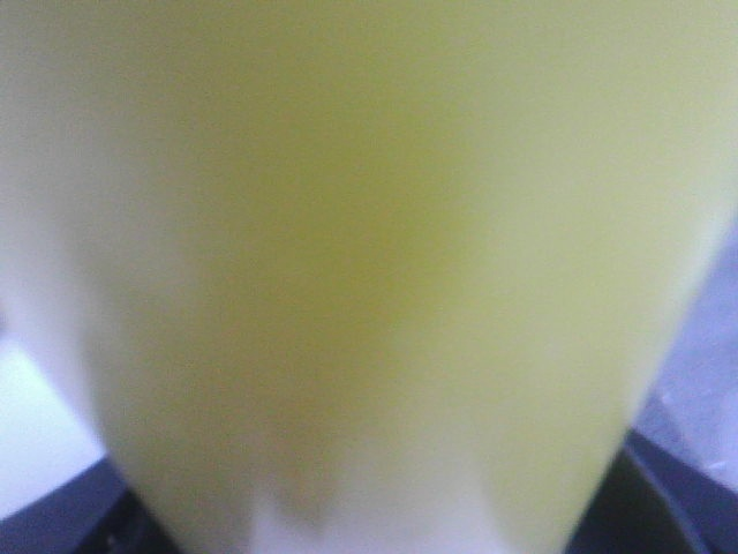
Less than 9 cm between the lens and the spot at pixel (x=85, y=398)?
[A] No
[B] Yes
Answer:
B
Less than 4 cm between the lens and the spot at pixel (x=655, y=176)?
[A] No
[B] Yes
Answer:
A
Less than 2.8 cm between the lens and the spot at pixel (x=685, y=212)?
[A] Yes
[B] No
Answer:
B
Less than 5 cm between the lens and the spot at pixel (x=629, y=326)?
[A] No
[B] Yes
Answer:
A
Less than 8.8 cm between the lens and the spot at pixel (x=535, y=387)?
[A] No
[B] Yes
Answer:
B
